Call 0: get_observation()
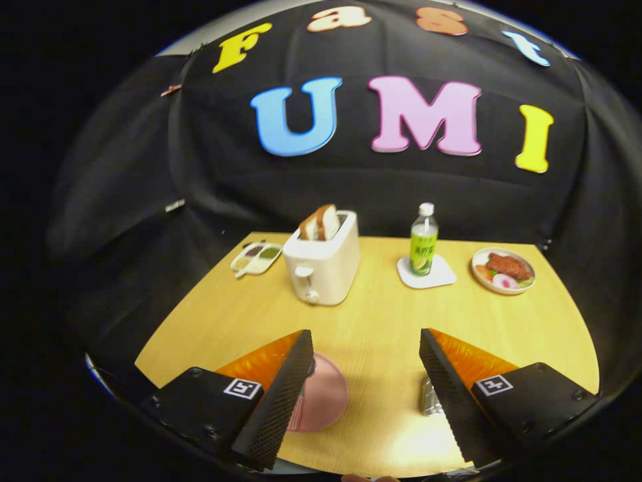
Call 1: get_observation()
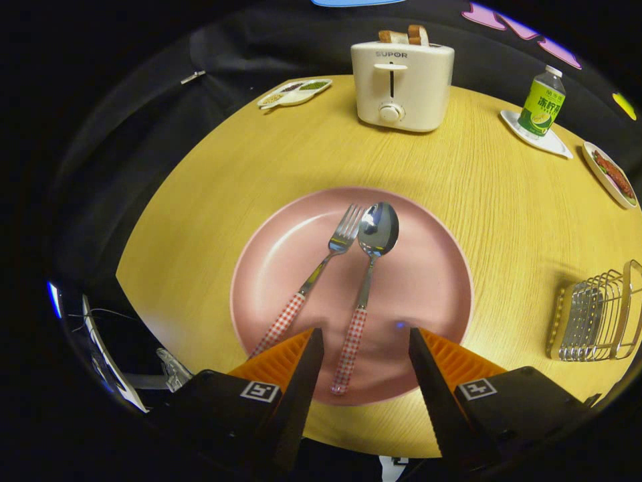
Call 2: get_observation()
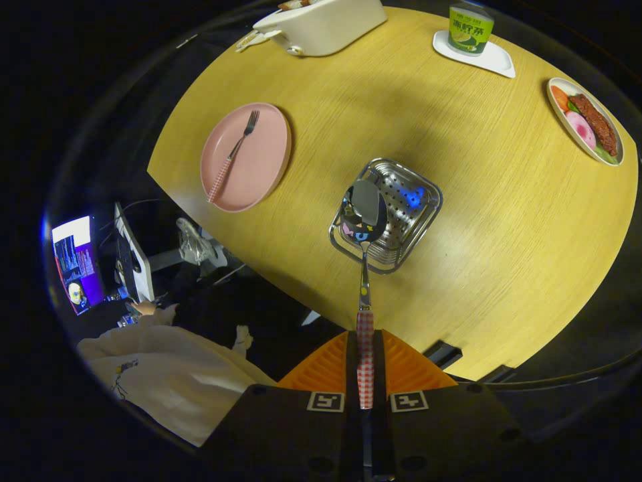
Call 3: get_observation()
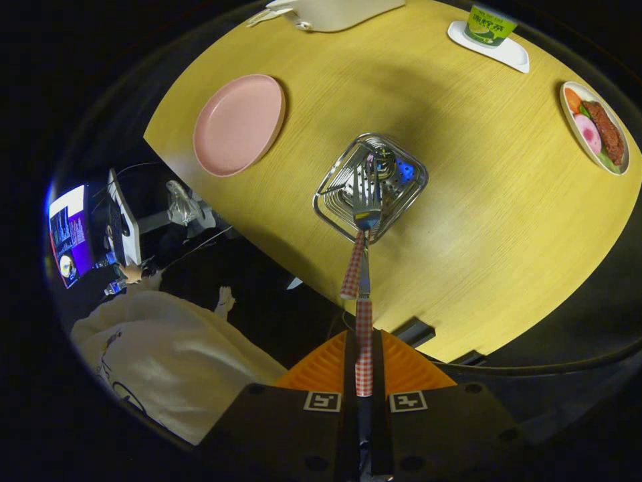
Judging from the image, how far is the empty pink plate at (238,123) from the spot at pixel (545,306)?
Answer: 670 mm
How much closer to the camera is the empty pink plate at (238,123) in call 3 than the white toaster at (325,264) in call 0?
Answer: 129 mm
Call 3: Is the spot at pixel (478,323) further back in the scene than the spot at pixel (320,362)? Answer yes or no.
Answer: Yes
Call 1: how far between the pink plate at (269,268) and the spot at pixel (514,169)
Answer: 344 mm
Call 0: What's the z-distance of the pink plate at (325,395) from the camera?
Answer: 284 mm
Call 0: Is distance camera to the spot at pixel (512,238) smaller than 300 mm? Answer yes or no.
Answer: No
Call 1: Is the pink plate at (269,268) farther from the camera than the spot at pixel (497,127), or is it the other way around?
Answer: The spot at pixel (497,127)
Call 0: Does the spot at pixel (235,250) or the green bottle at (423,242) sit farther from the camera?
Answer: The spot at pixel (235,250)
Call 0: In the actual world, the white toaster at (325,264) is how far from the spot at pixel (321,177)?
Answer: 417 mm
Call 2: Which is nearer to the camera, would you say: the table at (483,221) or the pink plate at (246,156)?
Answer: The table
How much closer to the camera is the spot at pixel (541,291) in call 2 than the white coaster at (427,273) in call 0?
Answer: 307 mm
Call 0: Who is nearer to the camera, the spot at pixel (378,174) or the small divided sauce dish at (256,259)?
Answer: The spot at pixel (378,174)
